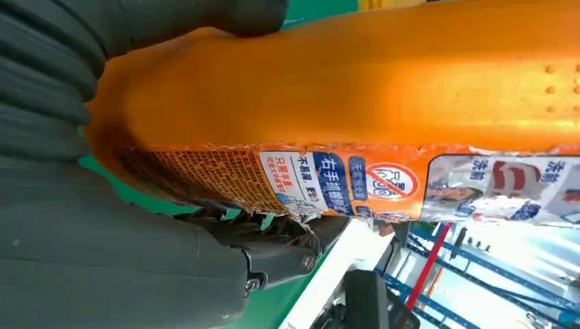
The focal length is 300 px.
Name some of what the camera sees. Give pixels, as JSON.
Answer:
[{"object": "bottle", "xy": [343, 90]}]

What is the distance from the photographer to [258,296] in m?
0.560
